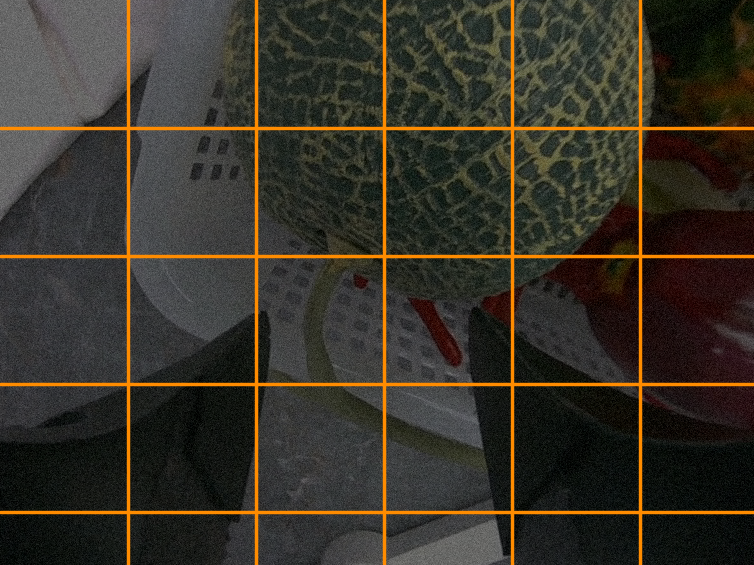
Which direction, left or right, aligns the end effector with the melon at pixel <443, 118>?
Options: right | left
right
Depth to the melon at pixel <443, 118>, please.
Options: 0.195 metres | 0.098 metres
0.098 metres
